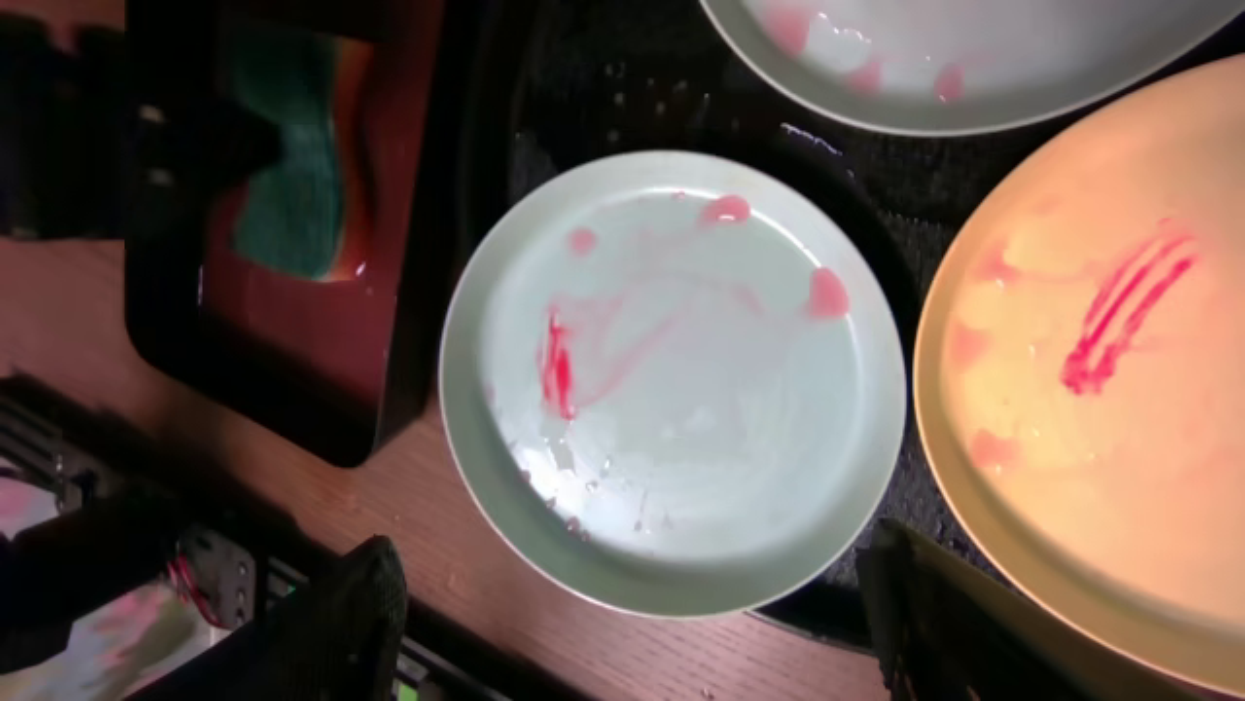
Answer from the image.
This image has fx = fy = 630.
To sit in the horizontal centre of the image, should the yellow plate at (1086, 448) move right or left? left
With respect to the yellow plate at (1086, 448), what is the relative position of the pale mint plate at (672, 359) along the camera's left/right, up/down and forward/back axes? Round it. left by 0.14 m, up by 0.03 m, forward by 0.05 m
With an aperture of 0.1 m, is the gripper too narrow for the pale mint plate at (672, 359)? yes
